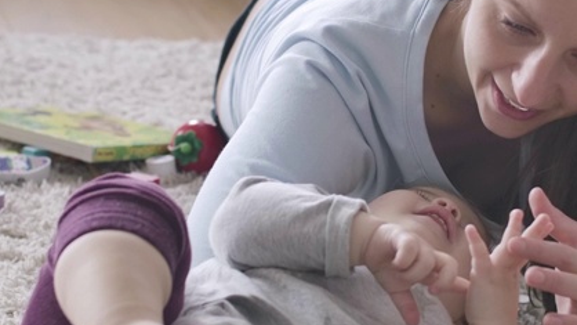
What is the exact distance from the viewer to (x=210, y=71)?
6.93 ft

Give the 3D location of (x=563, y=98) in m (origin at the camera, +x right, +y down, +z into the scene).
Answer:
(0.24, -0.06, 0.97)

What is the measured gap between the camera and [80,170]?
5.18 feet

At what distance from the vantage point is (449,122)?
1.18 metres

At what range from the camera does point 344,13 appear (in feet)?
3.87

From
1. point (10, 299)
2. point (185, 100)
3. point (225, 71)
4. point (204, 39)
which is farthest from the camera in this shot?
point (204, 39)

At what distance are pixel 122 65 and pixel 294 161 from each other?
110 centimetres

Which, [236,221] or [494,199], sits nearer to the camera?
[236,221]

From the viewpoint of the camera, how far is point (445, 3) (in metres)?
1.15

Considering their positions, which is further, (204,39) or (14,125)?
(204,39)

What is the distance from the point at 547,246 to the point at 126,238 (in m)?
0.33

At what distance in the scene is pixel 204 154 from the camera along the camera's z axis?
1.60 m

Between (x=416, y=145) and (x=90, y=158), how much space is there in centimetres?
57

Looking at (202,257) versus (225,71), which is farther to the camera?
(225,71)

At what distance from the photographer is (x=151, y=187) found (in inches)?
31.7

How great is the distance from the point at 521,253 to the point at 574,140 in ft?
1.09

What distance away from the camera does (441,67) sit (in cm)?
116

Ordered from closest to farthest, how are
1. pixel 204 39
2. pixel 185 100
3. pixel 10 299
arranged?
pixel 10 299 < pixel 185 100 < pixel 204 39

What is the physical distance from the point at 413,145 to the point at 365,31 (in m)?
0.13

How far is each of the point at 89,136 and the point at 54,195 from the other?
160 mm

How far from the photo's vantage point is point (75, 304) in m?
0.73

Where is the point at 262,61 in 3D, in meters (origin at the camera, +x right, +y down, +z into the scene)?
(-0.03, -0.12, 1.31)

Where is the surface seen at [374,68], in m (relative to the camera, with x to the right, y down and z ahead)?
(0.09, -0.10, 1.14)
